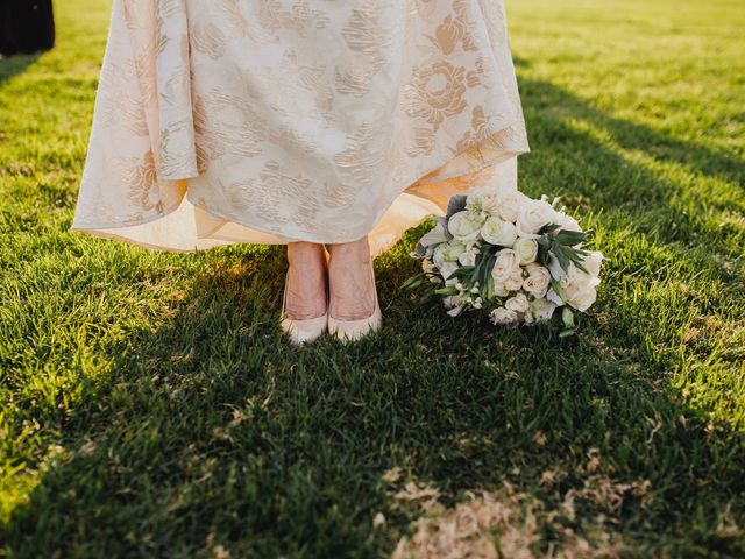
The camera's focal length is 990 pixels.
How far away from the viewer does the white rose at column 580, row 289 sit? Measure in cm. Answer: 148 centimetres
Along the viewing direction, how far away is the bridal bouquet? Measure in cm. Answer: 146 centimetres
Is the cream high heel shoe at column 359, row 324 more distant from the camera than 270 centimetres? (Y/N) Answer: N
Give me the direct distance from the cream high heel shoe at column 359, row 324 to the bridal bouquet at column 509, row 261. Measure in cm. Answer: 25 centimetres
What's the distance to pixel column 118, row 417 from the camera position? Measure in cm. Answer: 134 centimetres
